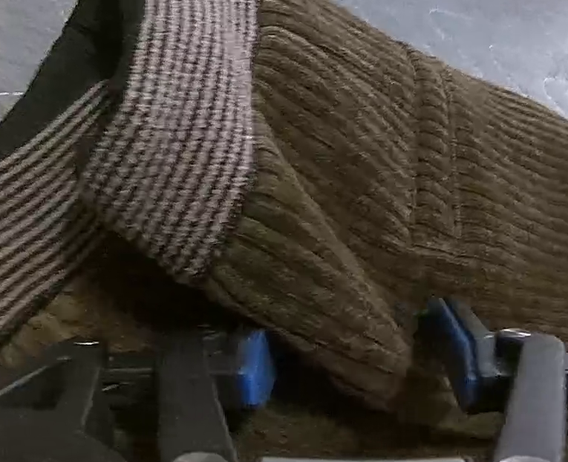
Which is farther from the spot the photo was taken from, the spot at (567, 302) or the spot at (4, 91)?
spot at (4, 91)
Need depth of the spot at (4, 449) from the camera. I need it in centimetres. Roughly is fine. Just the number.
7
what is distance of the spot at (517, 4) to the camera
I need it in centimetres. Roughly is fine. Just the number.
51
